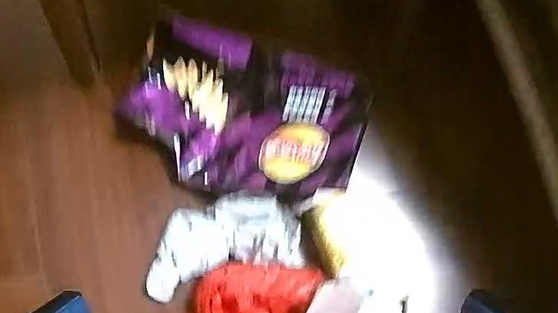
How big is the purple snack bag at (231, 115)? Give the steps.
True size ≈ 19.4 cm
Edges: (135, 85), (355, 155)
Size in pixels = √((355 − 135)² + (155 − 85)²) = 231 px
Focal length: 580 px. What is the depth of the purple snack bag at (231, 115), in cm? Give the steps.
Distance from the camera = focal length × true size / size in pixels = 580 × 19.4 / 231 = 48.7 cm
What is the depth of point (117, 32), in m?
0.530
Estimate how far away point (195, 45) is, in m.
0.489
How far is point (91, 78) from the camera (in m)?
0.505
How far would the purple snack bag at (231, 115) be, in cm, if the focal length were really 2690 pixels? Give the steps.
Distance from the camera = focal length × true size / size in pixels = 2690 × 19.4 / 231 = 225.9 cm
